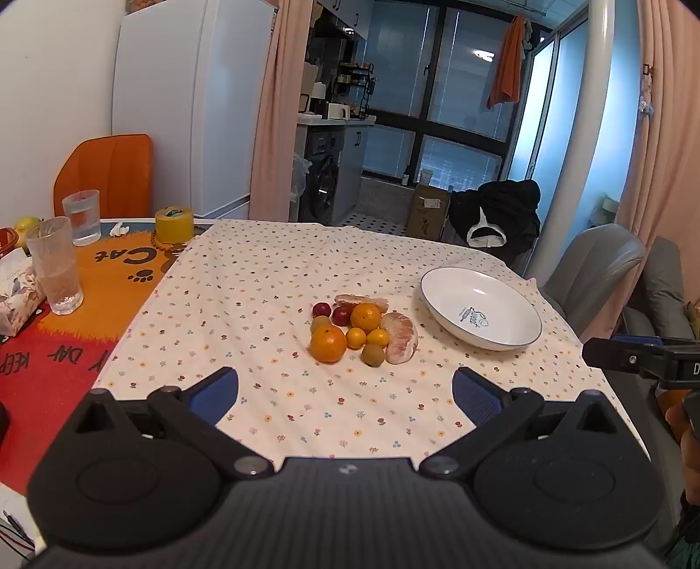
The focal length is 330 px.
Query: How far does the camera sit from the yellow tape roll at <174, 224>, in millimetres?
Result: Its depth is about 542 mm.
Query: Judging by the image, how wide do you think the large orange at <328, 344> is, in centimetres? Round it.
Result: 4 cm or so.
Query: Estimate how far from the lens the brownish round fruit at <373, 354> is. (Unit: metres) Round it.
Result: About 0.37 m from the camera.
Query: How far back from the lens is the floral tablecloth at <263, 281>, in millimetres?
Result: Somewhere near 490 mm.
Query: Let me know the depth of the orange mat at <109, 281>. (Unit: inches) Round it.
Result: About 17 in from the camera.
